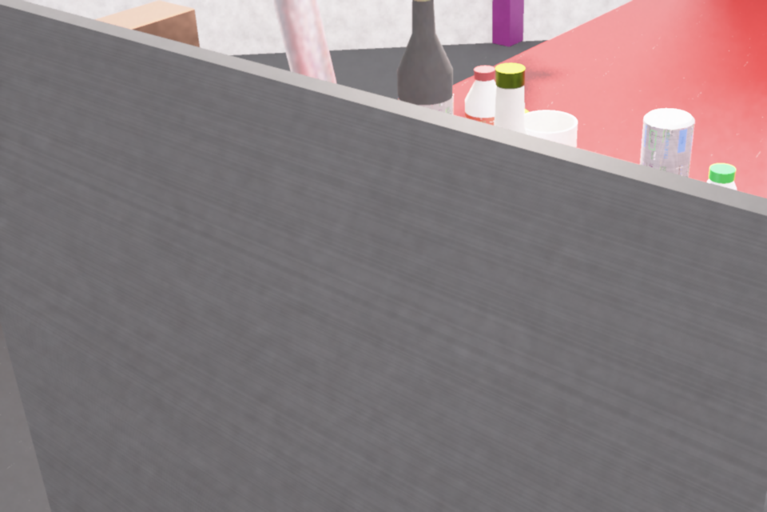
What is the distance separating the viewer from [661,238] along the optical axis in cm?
60.2

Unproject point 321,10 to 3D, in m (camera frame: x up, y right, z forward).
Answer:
(1.052, -0.265, 4.454)

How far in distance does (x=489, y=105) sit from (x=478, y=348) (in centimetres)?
80.3

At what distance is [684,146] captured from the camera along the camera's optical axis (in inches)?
54.44

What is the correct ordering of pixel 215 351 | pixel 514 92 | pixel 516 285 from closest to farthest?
1. pixel 516 285
2. pixel 215 351
3. pixel 514 92

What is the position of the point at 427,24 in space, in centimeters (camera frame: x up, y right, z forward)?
(30.3, 5.7, 136.2)

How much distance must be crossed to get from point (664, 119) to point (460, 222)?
30.26 inches

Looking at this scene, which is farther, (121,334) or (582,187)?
(121,334)

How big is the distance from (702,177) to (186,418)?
83.9cm

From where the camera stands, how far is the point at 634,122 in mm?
1694

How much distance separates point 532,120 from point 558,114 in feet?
0.124

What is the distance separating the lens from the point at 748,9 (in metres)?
2.206

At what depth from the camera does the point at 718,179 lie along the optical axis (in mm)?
1238

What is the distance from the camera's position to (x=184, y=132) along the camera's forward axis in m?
0.878

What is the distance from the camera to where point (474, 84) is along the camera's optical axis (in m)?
1.498

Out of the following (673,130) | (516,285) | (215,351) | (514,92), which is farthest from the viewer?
(673,130)

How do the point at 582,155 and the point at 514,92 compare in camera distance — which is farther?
the point at 514,92

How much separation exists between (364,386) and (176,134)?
0.267 meters

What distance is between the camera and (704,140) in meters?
1.620

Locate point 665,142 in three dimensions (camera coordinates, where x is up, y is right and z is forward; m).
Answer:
(0.151, 0.374, 1.377)

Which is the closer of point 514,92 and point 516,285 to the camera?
point 516,285

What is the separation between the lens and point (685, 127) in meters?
1.369

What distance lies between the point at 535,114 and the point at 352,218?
79.6cm
